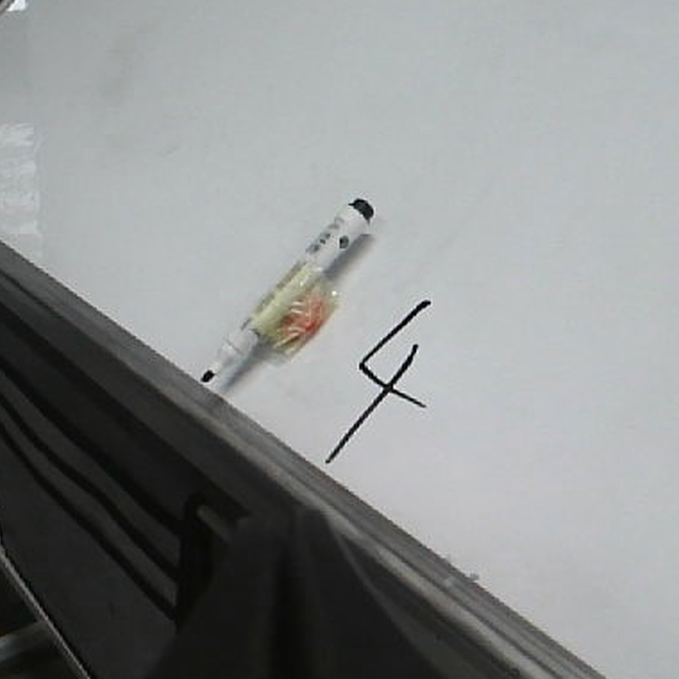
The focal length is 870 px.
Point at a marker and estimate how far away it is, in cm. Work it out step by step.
Pixel: (331, 245)
Edges: (221, 376), (371, 208)
Size in pixels = √((371 − 221)² + (376 − 208)²) = 225 px
True size ≈ 12.4 cm
Depth = focal length × true size ÷ size in pixels = 870 × 12.4 ÷ 225 = 47.9 cm
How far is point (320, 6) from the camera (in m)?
0.620
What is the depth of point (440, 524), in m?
0.375
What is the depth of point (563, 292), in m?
0.402
